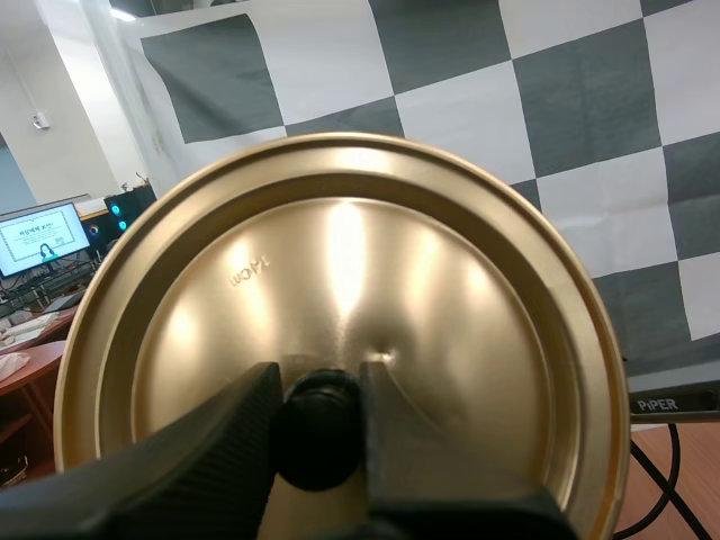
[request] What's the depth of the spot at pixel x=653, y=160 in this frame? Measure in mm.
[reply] 568 mm
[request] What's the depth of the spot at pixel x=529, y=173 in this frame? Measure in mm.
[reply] 598 mm
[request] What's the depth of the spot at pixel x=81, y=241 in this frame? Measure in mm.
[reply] 3748 mm
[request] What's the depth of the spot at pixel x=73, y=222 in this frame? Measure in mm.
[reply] 3714 mm
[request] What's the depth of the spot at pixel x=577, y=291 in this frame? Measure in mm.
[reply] 141 mm
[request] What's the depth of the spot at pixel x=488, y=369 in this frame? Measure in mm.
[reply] 147 mm
